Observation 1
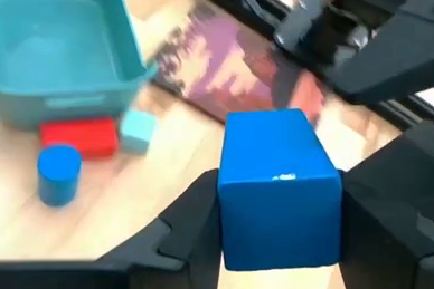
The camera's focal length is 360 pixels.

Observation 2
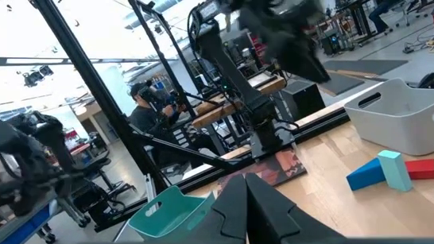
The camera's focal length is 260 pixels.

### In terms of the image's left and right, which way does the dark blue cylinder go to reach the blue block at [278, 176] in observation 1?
right

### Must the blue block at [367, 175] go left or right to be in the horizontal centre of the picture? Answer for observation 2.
left

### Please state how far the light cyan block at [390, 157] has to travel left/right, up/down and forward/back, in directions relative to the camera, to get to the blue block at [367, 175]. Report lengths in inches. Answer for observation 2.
0.1 to the left; 1.3 down; 2.1 forward

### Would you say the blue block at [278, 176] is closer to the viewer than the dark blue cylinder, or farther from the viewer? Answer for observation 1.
closer

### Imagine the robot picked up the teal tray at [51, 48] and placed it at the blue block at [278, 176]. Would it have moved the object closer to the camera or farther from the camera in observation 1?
closer

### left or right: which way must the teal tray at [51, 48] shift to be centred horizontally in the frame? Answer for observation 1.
right

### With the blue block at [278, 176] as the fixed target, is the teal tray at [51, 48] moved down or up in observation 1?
down

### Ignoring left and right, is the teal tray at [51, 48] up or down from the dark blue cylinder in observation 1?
up

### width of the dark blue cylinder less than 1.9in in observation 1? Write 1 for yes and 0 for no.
1

